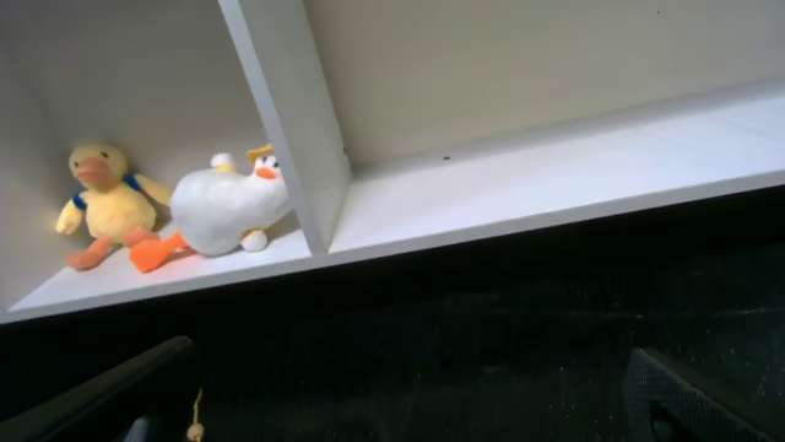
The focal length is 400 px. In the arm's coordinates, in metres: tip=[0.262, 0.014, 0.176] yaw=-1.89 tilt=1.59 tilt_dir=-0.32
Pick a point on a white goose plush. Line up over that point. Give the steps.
White goose plush: pixel (227, 204)
Going straight down, the gripper lands: below the picture
Offset right in the picture: about -0.152 m
Offset up in the picture: about 0.227 m
Picture right, in the arm's axes = (cos(yaw), sin(yaw)) = (cos(-1.89), sin(-1.89)) = (-0.314, -0.949)
Picture up, in the arm's axes = (-sin(yaw), cos(yaw)) = (0.949, -0.314)
Move = offset right * picture right + offset up * picture up = -0.152 * (-0.314, -0.949) + 0.227 * (0.949, -0.314) = (0.263, 0.073) m
Goal = tip + move = (0.262, 0.014) + (0.263, 0.073) = (0.525, 0.087) m
Length of the move = sqrt(0.263^2 + 0.073^2) = 0.273 m
Lined up to begin with (within 0.02 m)? 0.273 >= 0.02, so no
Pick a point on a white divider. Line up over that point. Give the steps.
White divider: pixel (268, 22)
Going straight down, the gripper lands: below the picture
Offset right in the picture: about -0.070 m
Offset up in the picture: about 0.238 m
Picture right, in the arm's axes = (cos(yaw), sin(yaw)) = (cos(-1.89), sin(-1.89)) = (-0.314, -0.949)
Picture up, in the arm's axes = (-sin(yaw), cos(yaw)) = (0.949, -0.314)
Move = offset right * picture right + offset up * picture up = -0.070 * (-0.314, -0.949) + 0.238 * (0.949, -0.314) = (0.248, -0.008) m
Goal = tip + move = (0.262, 0.014) + (0.248, -0.008) = (0.510, 0.006) m
Length of the move = sqrt(0.248^2 + (-0.008)^2) = 0.248 m
Lined up to begin with (within 0.02 m)? 0.248 >= 0.02, so no
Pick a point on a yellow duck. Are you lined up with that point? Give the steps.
Yellow duck: pixel (113, 204)
Going straight down, the gripper lands: below the picture
Offset right in the picture: about -0.314 m
Offset up in the picture: about 0.303 m
Picture right, in the arm's axes = (cos(yaw), sin(yaw)) = (cos(-1.89), sin(-1.89)) = (-0.314, -0.949)
Picture up, in the arm's axes = (-sin(yaw), cos(yaw)) = (0.949, -0.314)
Move = offset right * picture right + offset up * picture up = -0.314 * (-0.314, -0.949) + 0.303 * (0.949, -0.314) = (0.386, 0.203) m
Goal = tip + move = (0.262, 0.014) + (0.386, 0.203) = (0.648, 0.217) m
Length of the move = sqrt(0.386^2 + 0.203^2) = 0.436 m
Lined up (within 0.02 m)? 0.436 >= 0.02, so no
